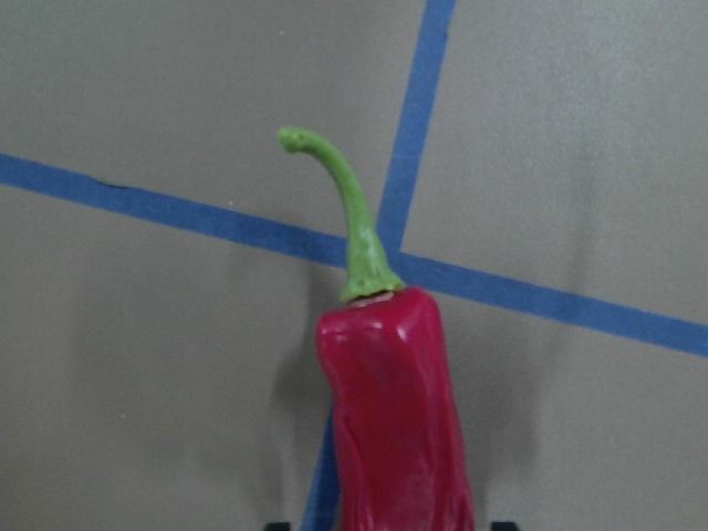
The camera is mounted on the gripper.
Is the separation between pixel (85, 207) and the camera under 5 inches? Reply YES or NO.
NO.
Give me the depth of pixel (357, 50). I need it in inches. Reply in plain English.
Pixel (357, 50) lies at roughly 6.8 inches from the camera.
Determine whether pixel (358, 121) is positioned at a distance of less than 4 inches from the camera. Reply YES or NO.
NO.
